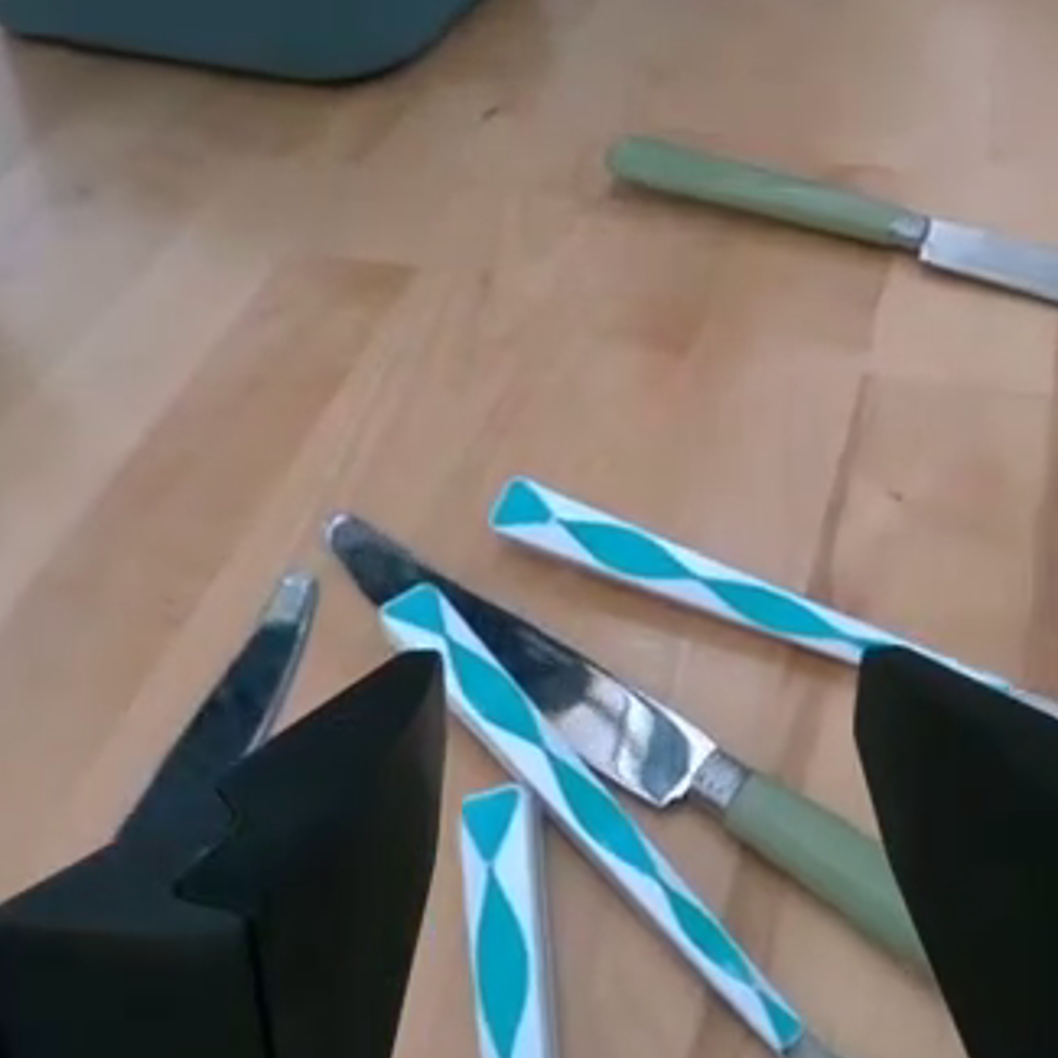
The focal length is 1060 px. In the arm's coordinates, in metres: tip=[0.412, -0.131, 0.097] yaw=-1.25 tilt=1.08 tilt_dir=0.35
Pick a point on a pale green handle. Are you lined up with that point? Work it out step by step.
Pale green handle: pixel (652, 161)
Where the gripper would land, going straight down: (638, 1030)
Gap right in the image ~ 0.021 m
Gap up in the image ~ 0.268 m
Image right, in the arm's axes = (cos(yaw), sin(yaw)) = (cos(-1.25), sin(-1.25)) = (0.315, -0.949)
Image up, in the arm's axes = (-sin(yaw), cos(yaw)) = (0.949, 0.315)
Move = gap right * image right + gap up * image up = 0.021 * (0.315, -0.949) + 0.268 * (0.949, 0.315) = (0.261, 0.064) m
Goal = tip + move = (0.412, -0.131) + (0.261, 0.064) = (0.673, -0.067) m
Length of the move = sqrt(0.261**2 + 0.064**2) = 0.269 m
Lined up (within 0.02 m)? 0.269 >= 0.02, so no
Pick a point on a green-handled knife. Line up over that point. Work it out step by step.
Green-handled knife: pixel (1030, 268)
Where the gripper would land, going straight down: (638, 1030)
Gap right in the image ~ 0.128 m
Gap up in the image ~ 0.205 m
Image right, in the arm's axes = (cos(yaw), sin(yaw)) = (cos(-1.25), sin(-1.25)) = (0.315, -0.949)
Image up, in the arm's axes = (-sin(yaw), cos(yaw)) = (0.949, 0.315)
Move = gap right * image right + gap up * image up = 0.128 * (0.315, -0.949) + 0.205 * (0.949, 0.315) = (0.235, -0.057) m
Goal = tip + move = (0.412, -0.131) + (0.235, -0.057) = (0.647, -0.188) m
Length of the move = sqrt(0.235**2 + (-0.057)**2) = 0.242 m
Lined up before the move (within 0.02 m)? 0.242 >= 0.02, so no
